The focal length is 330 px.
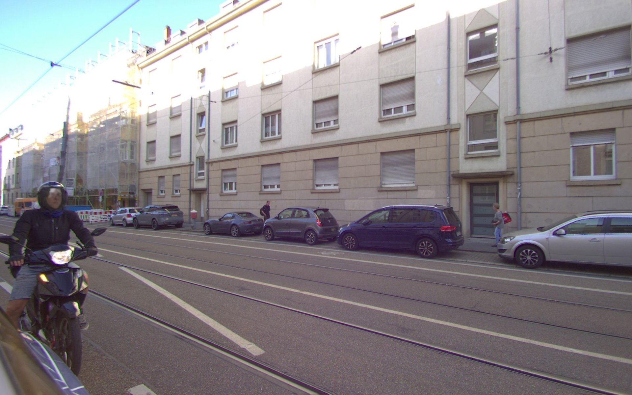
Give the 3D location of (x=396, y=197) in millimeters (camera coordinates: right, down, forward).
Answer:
(3929, 23, 15100)

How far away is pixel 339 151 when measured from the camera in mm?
17099

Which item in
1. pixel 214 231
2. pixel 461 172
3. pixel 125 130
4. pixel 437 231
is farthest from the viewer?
pixel 125 130

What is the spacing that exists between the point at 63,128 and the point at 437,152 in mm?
44594

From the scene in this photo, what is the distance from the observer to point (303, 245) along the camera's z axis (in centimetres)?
1367

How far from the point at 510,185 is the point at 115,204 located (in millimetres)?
29950

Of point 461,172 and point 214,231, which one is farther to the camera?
point 214,231

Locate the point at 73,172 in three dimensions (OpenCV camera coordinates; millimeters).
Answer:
(-26657, -2556, 36903)

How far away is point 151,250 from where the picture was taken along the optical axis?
37.1ft

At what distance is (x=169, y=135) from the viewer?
91.9 feet

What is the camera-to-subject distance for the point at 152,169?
2935 cm

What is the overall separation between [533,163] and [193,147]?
73.0ft

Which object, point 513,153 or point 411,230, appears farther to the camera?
point 513,153

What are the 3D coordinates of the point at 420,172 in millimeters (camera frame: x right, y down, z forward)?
(4793, -1000, 14427)

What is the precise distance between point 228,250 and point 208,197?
13846 millimetres

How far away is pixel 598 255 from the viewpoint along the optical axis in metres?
7.81

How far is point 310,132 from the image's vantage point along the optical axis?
18.3m

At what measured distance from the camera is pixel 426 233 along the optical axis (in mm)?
10227

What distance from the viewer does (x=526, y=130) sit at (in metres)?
12.1

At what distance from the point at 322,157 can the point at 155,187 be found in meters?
18.5

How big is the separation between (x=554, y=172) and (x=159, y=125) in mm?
28567

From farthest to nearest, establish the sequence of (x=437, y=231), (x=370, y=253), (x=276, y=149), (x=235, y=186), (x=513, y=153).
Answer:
(x=235, y=186)
(x=276, y=149)
(x=513, y=153)
(x=370, y=253)
(x=437, y=231)

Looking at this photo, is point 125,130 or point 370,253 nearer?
point 370,253
